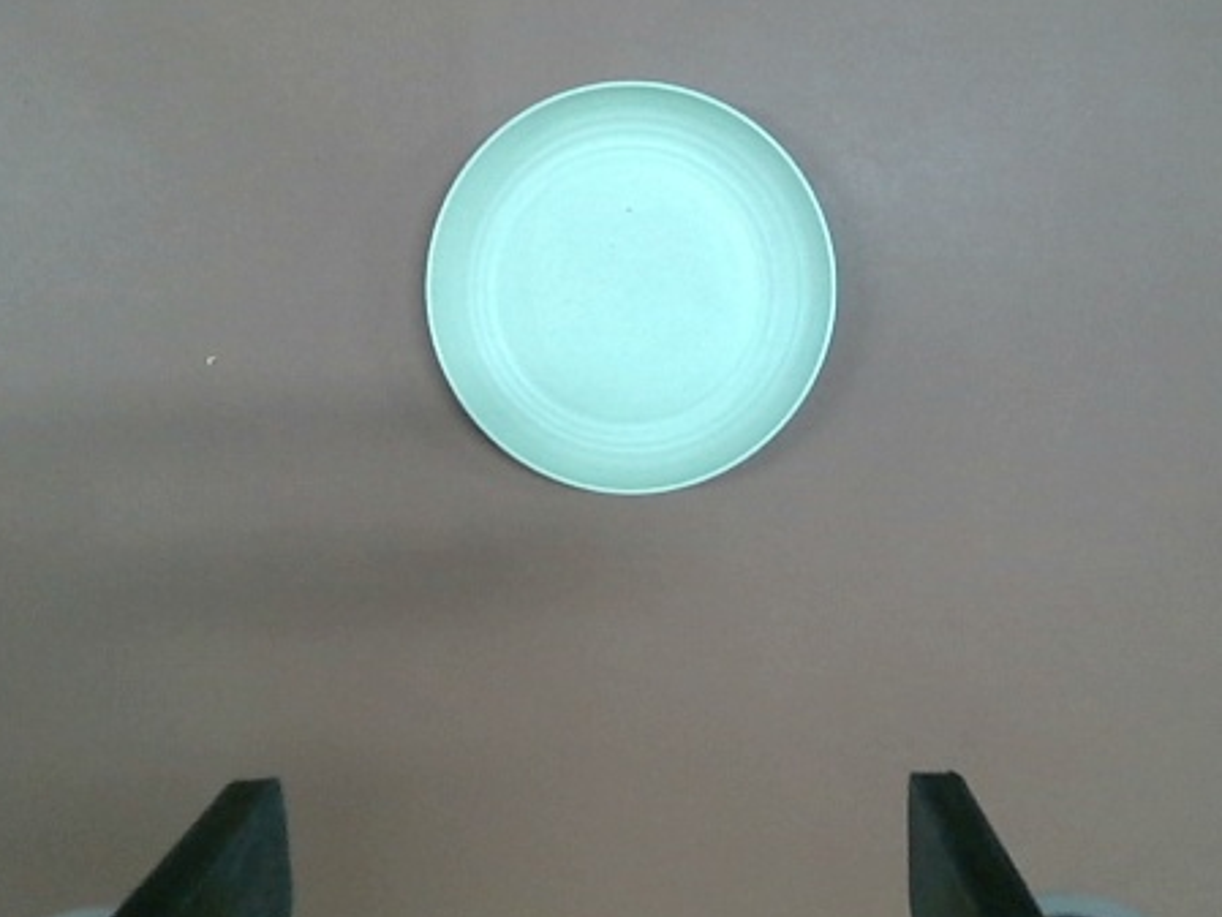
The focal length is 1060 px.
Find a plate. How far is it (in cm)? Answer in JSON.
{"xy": [635, 265], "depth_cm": 59.5}
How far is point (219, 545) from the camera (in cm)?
61.0
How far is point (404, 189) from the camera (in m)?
0.587
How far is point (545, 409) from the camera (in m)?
0.598
